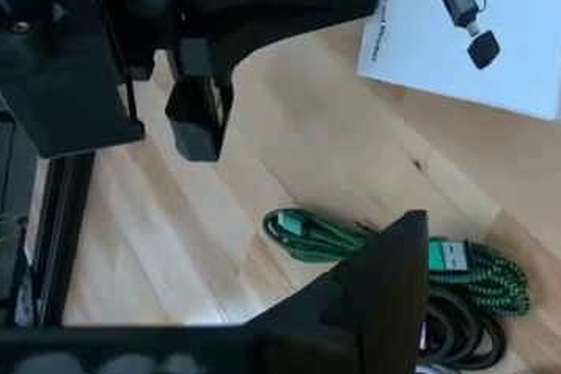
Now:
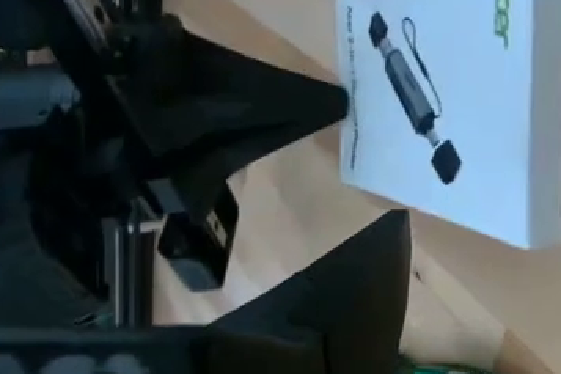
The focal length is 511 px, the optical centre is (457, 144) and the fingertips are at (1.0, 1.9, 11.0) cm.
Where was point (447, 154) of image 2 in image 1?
[485, 43]
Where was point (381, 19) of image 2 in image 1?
out of view
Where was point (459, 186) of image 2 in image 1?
[493, 70]
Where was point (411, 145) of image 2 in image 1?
[447, 36]
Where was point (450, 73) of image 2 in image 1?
out of view
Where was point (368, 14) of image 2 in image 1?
out of view
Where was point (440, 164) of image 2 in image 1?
[477, 51]
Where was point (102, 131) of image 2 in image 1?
out of view
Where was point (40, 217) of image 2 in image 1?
[111, 37]
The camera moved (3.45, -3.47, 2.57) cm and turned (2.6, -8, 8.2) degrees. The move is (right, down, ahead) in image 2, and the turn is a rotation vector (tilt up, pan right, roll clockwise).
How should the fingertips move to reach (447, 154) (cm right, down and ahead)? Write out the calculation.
Match in image 1: (485, 43)
Lens distortion: small
Without the rotation = (485, 43) rotated by (-2.6, 8, -8.2) degrees = (544, 57)
Parallax in x = 544 - 447 = 97 px
Pixels from centre = 544 - 457 = 87 px
Depth = (focal length · move right - pixels from centre · move ahead) / parallax = (511 · 3.45 - 87 · 2.57) / 97 = (1762.95 - 223.59) / 97 = 1539.36 / 97 = 15.9 cm
Right of the camera = (x - centre x) · depth / focal length = (447 - 457) · 15.9 / 511 = -0.3 cm
Down from the camera = (y - centre y) · depth / focal length = (154 - 144) · 15.9 / 511 = 0.3 cm
Offset = (right, down, depth) - fingertips = (-0.3, 0.3, 15.9) - (1.0, 1.9, 11.0) = (-1.3, -1.6, 4.9) cm
Between the fingers? no
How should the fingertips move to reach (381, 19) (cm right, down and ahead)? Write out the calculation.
Match in image 1: out of view, so can't triangulate
Depth by eye ≈ 19.7 cm
Right of the camera = (x - centre x) · depth / focal length = (381 - 457) · 19.7 / 511 = -2.9 cm
Down from the camera = (y - centre y) · depth / focal length = (19 - 144) · 19.7 / 511 = -4.8 cm
Offset = (right, down, depth) - fingertips = (-2.9, -4.8, 19.7) - (1.0, 1.9, 11.0) = (-3.9, -6.7, 8.7) cm
Between the fingers? no
